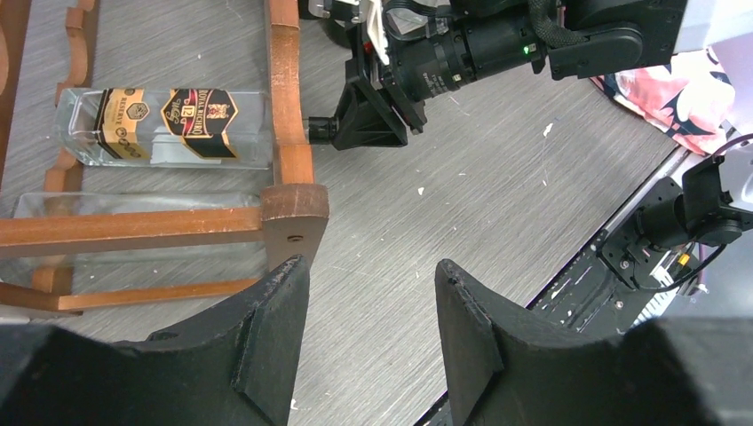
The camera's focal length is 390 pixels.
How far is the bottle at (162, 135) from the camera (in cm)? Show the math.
Actual size ≈ 7.0 cm
Endpoints: (162, 166), (164, 90)
Apparent size = √((164 - 162)² + (166 - 90)²) = 76 px
Distance = focal length · actual size / apparent size = 390 · 7.0 / 76 = 35.9 cm
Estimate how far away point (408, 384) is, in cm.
40.6
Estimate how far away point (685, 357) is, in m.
0.033
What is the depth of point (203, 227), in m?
0.167
